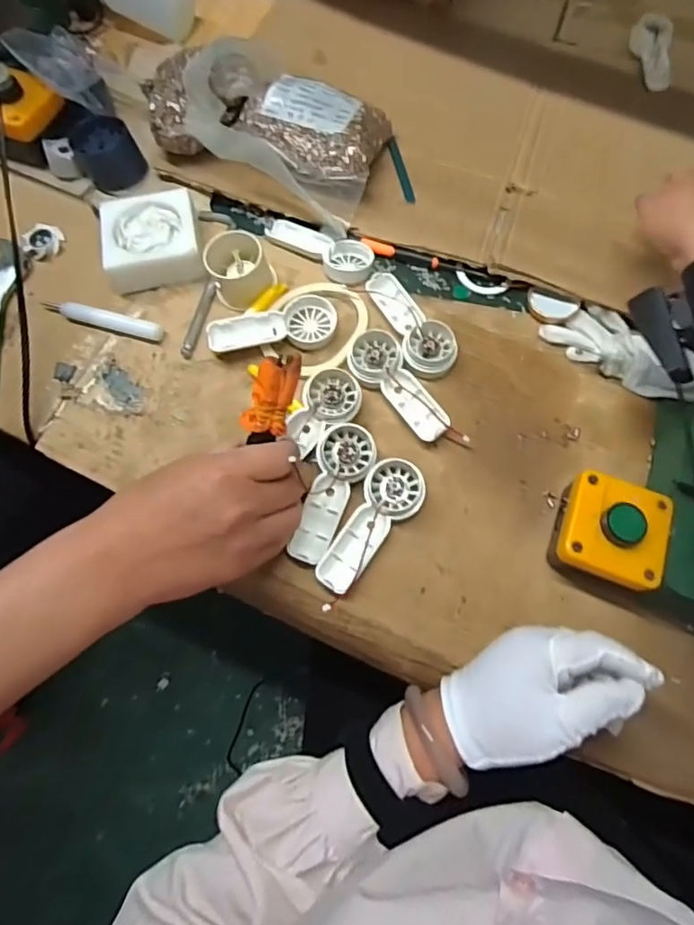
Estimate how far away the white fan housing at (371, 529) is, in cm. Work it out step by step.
Edges: (410, 462), (336, 595)
Actual size ≈ 12.0 cm
Size in pixels = √((410 - 336)² + (595 - 462)²) = 152 px
Focal length ≈ 540 px
Distance = focal length · actual size / size in pixels = 540 · 12.0 / 152 = 42.6 cm
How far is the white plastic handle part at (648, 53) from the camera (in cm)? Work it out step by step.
Edges: (655, 13), (651, 92)
Actual size ≈ 9.5 cm
Size in pixels = √((655 - 651)² + (92 - 13)²) = 79 px
Distance = focal length · actual size / size in pixels = 540 · 9.5 / 79 = 64.9 cm
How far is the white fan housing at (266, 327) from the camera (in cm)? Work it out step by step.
Edges: (207, 328), (338, 321)
Actual size ≈ 11.9 cm
Size in pixels = √((338 - 207)² + (328 - 321)²) = 131 px
Distance = focal length · actual size / size in pixels = 540 · 11.9 / 131 = 49.1 cm
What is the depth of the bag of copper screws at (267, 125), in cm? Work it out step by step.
Edges: (146, 81), (365, 191)
Actual size ≈ 23.7 cm
Size in pixels = √((365 - 146)² + (191 - 81)²) = 245 px
Distance = focal length · actual size / size in pixels = 540 · 23.7 / 245 = 52.2 cm
